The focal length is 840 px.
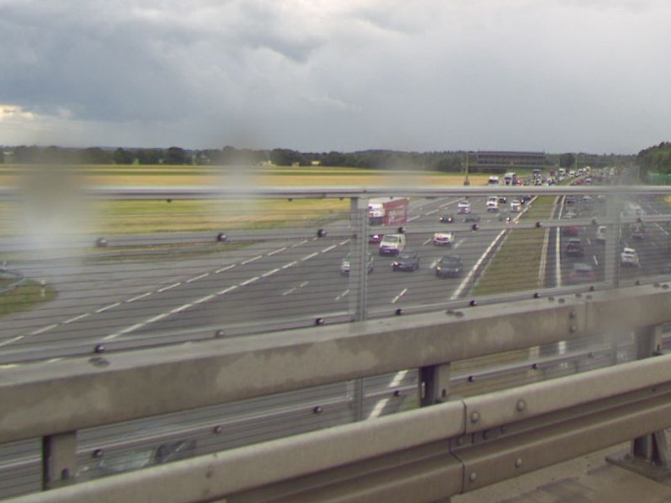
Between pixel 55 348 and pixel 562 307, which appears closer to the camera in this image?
pixel 55 348

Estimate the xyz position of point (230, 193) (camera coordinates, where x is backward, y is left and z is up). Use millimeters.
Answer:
(-3735, 446, 247)

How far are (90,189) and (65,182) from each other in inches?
4.6

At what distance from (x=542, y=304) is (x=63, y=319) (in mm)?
26405

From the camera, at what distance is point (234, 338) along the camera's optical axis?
141ft

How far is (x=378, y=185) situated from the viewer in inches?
162

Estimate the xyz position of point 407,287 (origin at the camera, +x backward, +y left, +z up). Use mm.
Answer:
(-59811, -5159, -2405)

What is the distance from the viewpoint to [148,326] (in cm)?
4539

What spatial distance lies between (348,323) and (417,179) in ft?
142

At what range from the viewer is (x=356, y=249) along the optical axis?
158 inches

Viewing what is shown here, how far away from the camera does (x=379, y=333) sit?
45.1 m

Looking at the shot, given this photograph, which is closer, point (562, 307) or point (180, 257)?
point (180, 257)

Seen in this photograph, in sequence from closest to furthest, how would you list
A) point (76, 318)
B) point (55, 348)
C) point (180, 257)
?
point (180, 257)
point (55, 348)
point (76, 318)

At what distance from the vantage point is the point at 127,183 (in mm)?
3443

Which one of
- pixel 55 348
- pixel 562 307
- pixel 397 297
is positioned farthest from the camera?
pixel 397 297

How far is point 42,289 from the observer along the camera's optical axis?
5404 cm

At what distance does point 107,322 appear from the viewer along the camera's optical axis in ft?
150

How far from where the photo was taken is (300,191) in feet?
12.8

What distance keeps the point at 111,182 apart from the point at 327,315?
4568 centimetres

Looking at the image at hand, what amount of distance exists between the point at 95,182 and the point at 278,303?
162ft

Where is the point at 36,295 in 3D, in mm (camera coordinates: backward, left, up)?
(-54130, 17870, -2406)

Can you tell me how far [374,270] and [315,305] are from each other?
1894 inches

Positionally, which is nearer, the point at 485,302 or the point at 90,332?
the point at 90,332
